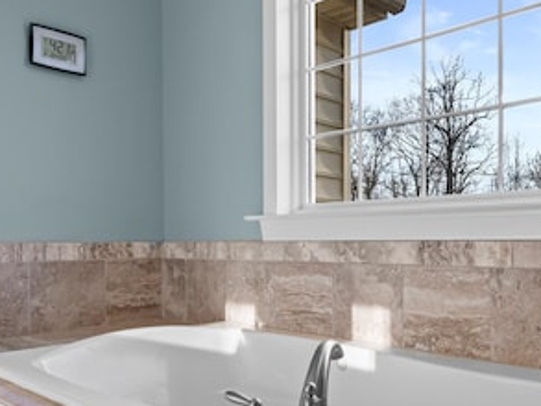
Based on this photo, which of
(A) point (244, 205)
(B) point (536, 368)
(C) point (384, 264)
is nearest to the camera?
(B) point (536, 368)

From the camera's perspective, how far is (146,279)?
318 centimetres

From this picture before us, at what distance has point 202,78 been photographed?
301 centimetres

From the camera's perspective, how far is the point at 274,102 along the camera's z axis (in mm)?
2586

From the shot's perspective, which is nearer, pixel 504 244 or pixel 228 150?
pixel 504 244

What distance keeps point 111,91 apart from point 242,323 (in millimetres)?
1341

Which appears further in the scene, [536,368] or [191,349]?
[191,349]

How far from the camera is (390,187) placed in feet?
7.53

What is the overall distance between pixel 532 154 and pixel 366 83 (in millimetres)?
817

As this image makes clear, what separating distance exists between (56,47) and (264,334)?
1.65m

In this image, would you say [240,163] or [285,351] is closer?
[285,351]

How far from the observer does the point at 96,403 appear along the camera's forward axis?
1433mm

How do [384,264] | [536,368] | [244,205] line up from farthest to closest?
1. [244,205]
2. [384,264]
3. [536,368]

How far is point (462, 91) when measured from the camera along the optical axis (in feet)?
6.77

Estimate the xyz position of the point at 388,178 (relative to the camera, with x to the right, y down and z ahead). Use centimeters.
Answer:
(49, -10, 231)

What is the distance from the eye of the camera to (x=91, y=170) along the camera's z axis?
2.99m

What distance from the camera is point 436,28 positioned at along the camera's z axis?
7.06 feet

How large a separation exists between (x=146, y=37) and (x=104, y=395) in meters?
2.19

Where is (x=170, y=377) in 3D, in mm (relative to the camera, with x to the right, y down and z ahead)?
(-379, 693, 2347)

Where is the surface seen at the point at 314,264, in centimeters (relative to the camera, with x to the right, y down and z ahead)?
(19, 26, 238)

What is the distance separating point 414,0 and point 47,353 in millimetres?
1850

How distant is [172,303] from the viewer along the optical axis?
3.14 m

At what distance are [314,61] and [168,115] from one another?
95 centimetres
